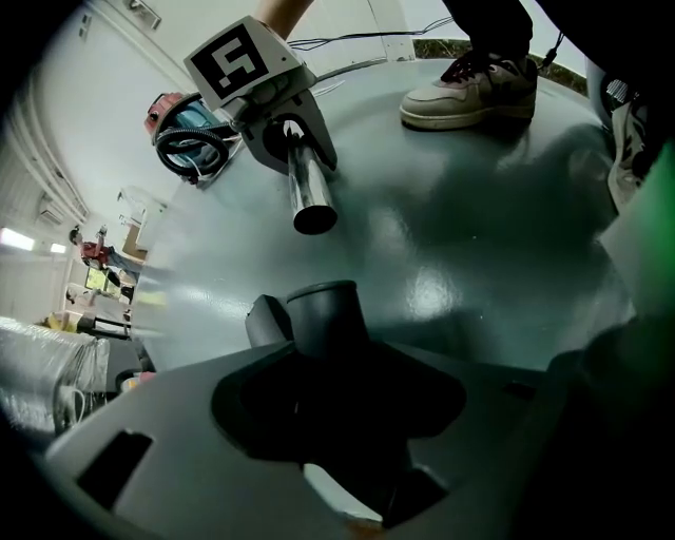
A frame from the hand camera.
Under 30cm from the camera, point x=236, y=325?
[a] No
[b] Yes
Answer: [b] Yes
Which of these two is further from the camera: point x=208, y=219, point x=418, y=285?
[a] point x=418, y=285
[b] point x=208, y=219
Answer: [b] point x=208, y=219
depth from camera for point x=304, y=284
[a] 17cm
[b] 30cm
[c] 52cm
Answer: [a] 17cm
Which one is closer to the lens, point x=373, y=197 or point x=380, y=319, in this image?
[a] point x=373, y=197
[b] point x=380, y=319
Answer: [b] point x=380, y=319
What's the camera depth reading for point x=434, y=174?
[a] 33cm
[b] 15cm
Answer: [b] 15cm
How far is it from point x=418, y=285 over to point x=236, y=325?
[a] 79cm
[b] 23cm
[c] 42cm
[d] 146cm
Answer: [b] 23cm
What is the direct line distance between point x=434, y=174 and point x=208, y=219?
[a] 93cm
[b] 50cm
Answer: [b] 50cm
